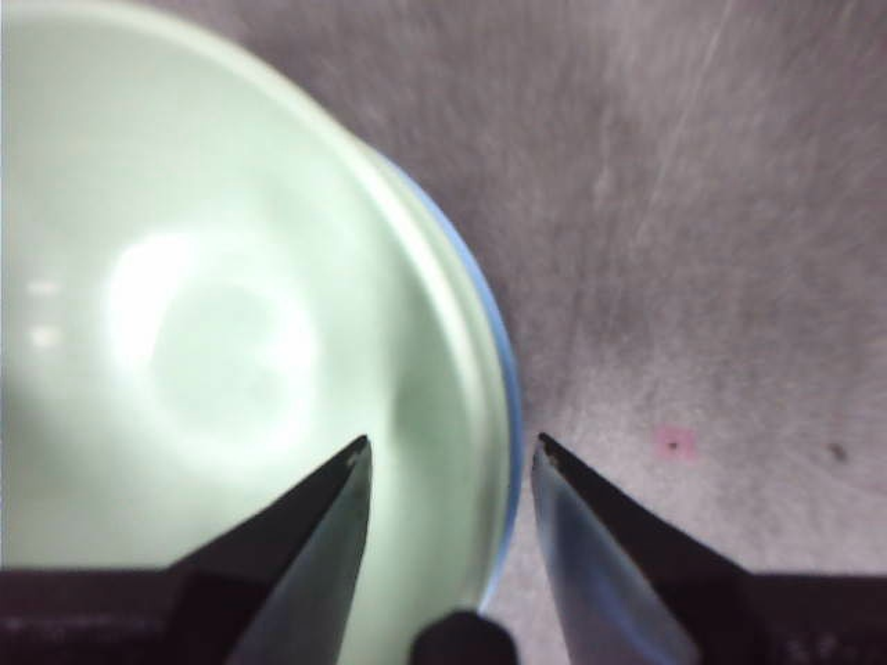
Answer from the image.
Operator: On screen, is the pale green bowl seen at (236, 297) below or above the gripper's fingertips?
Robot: Above
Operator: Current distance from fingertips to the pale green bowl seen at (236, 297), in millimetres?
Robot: About 85 mm
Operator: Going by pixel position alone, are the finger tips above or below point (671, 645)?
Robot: Above
